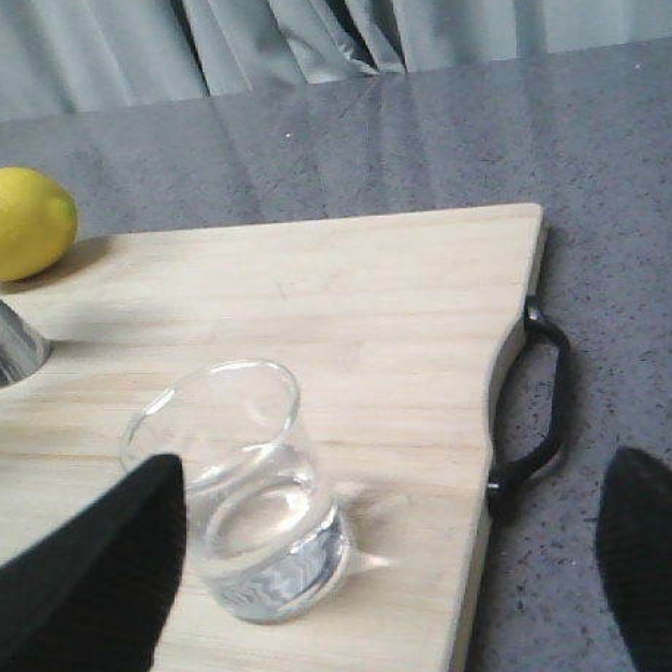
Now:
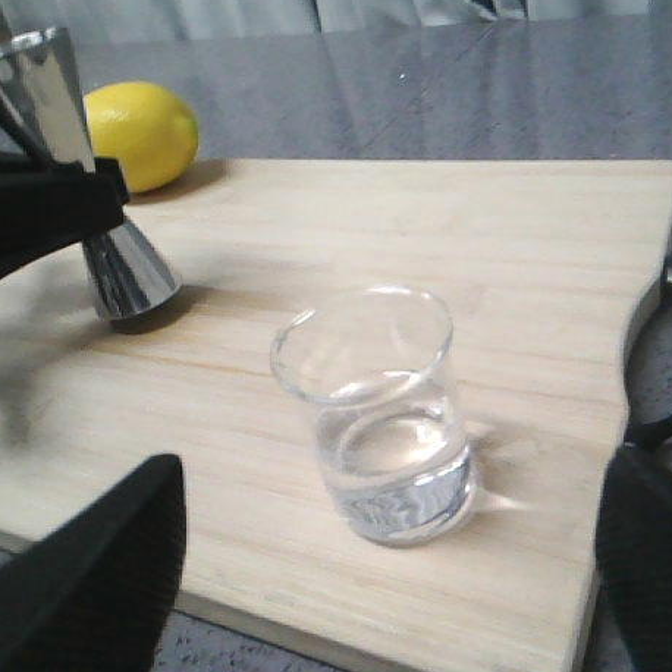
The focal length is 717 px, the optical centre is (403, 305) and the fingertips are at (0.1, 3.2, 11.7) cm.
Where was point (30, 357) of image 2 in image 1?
out of view
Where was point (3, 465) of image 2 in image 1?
out of view
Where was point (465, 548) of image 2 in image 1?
[339, 614]
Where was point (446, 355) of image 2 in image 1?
[297, 422]
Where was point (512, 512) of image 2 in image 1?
[383, 570]
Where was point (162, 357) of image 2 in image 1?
[37, 453]
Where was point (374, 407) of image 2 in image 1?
[240, 482]
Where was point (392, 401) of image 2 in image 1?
[255, 475]
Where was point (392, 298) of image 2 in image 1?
[242, 373]
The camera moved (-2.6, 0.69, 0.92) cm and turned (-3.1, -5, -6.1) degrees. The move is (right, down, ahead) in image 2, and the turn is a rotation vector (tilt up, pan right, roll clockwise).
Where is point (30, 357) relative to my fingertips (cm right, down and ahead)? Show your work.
Same point in image 1: out of view, so can't triangulate
Estimated depth ~ 32.4 cm
Right of the camera ~ -16.7 cm
Down from the camera ~ 2.3 cm
Offset = (right, down, depth) - fingertips = (-16.7, 2.3, 32.4) - (0.1, 3.2, 11.7) = (-16.8, -0.9, 20.7) cm
Between the fingers? no
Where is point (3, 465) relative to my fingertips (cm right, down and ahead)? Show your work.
Same point in image 1: out of view, so can't triangulate
Estimated depth ~ 26.6 cm
Right of the camera = (x - centre x) * depth / focal length = (3 - 403) * 26.6 / 717 = -14.8 cm
Down from the camera = (y - centre y) * depth / focal length = (465 - 305) * 26.6 / 717 = 5.9 cm
Offset = (right, down, depth) - fingertips = (-14.8, 5.9, 26.6) - (0.1, 3.2, 11.7) = (-14.9, 2.7, 14.9) cm
Between the fingers? no
